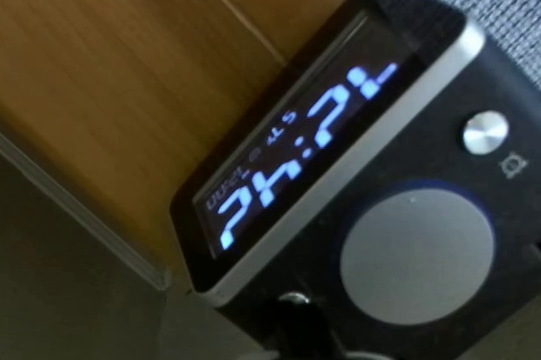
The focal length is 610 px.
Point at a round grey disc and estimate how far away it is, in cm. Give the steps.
Pixel: (418, 255)
Opposite edges: (346, 292), (489, 221)
Size in pixels = sqrt((489 - 346)^2 + (292 - 221)^2) = 160 px
Real size: about 4.0 cm
Depth = focal length * real size / size in pixels = 610 * 4.0 / 160 = 15.2 cm
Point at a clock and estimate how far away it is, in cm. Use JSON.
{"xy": [382, 177], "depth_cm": 15.4}
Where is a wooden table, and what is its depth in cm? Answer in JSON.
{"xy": [149, 46], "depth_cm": 20.4}
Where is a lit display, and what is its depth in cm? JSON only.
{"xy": [308, 141], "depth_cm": 17.3}
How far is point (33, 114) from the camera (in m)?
0.215
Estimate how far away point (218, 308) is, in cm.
17.5
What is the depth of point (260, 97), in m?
0.210
